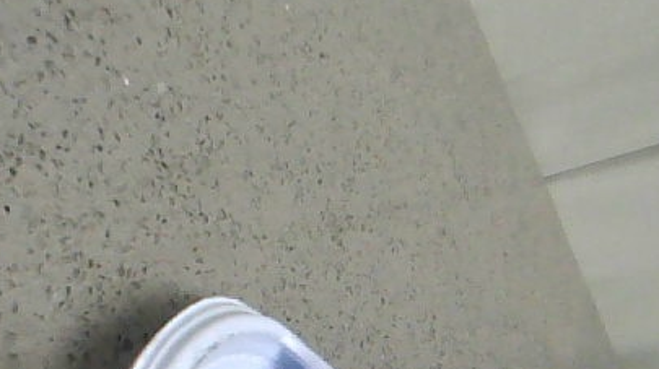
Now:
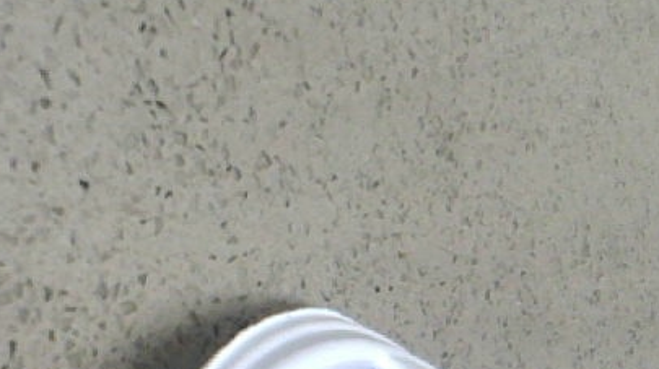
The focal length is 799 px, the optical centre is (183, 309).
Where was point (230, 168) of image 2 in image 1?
[201, 214]
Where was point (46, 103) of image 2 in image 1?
[99, 147]
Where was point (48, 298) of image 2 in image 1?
[89, 267]
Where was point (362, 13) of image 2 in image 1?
[288, 135]
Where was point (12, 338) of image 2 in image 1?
[68, 286]
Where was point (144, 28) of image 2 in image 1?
[157, 115]
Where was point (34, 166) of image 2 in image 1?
[89, 184]
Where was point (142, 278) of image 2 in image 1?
[144, 270]
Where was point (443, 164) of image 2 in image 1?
[336, 247]
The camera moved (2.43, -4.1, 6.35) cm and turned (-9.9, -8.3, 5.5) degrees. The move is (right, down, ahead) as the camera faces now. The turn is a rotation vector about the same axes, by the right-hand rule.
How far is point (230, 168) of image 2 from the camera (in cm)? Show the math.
In image 1: (201, 214)
Lens distortion: small
With the camera's turn undone = (201, 214) rotated by (9.9, 8.3, -5.5) degrees = (304, 60)
Disparity in y = 60 - 168 = -108 px
Pixels from centre = 60 - 309 = -249 px
Depth = (focal length * move down - pixels from centre * move ahead) / disparity = (799 * (-4.1) - (-249) * 6.35) / (-108) = (-3275.9 - (-1581.15)) / (-108) = -1694.75 / (-108) = 15.7 cm
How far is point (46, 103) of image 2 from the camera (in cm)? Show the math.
In image 1: (99, 147)
Lens distortion: small
With the camera's turn undone = (99, 147) rotated by (9.9, 8.3, -5.5) degrees = (191, 2)
Disparity in x = 191 - 46 = 145 px
Pixels from centre = 191 - 183 = 8 px
Depth = (focal length * move right - pixels from centre * move ahead) / disparity = (799 * 2.43 - 8 * 6.35) / 145 = (1941.57 - 50.8) / 145 = 1890.77 / 145 = 13.0 cm
